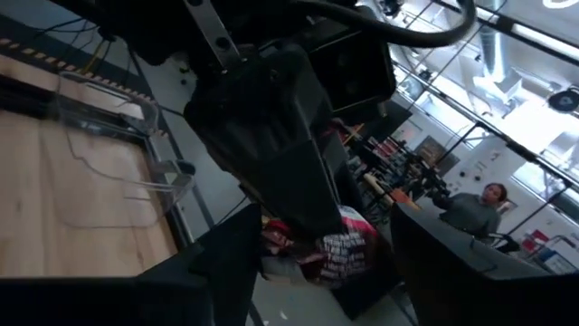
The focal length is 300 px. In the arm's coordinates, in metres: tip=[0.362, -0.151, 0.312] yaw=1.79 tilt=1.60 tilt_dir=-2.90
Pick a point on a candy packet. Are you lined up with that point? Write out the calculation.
Candy packet: at (339, 249)
Going straight down, the gripper lands at: (320, 215)
Error right in the image: about 0.009 m
Error up in the image: about -0.011 m
Image right, in the arm's axes = (cos(yaw), sin(yaw)) = (cos(1.79), sin(1.79)) = (-0.217, 0.976)
Image up, in the arm's axes = (-sin(yaw), cos(yaw)) = (-0.976, -0.217)
Move = error right * image right + error up * image up = 0.009 * (-0.217, 0.976) + (-0.011) * (-0.976, -0.217) = (0.009, 0.011) m
Target = tip + move = (0.362, -0.151) + (0.009, 0.011) = (0.371, -0.140) m
Length of the move = sqrt(0.009^2 + 0.011^2) = 0.014 m
Lined up (within 0.02 m)? 0.014 < 0.02, so yes
